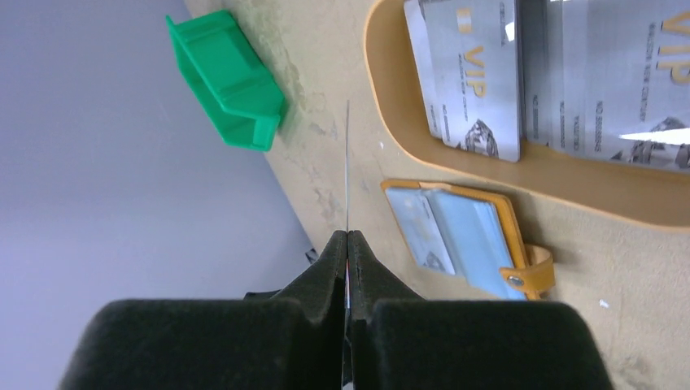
camera range to the point at (138, 161): 642 millimeters
greater camera distance (the point at (285, 25), the point at (45, 66)): The point at (45, 66)
far object the point at (273, 149) vs the point at (270, 139): The point at (273, 149)
closer to camera (the point at (466, 60) vs the point at (586, 309)): The point at (466, 60)
the point at (270, 139)–the point at (285, 25) distance: 176 millimeters
real distance the point at (273, 149) to the point at (586, 309): 514 millimeters
